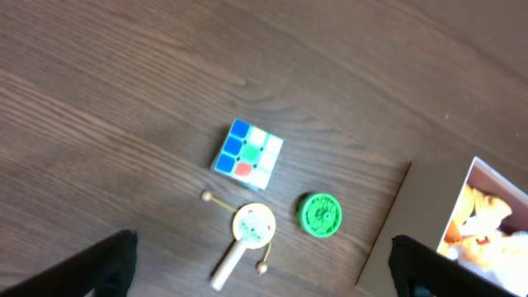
> Work out the vector from the gripper's fingertips to the green round disc, giving x, y, z in centimeters along the camera axes x right, y down, z forward.
(6.5, 4.3, 22.3)
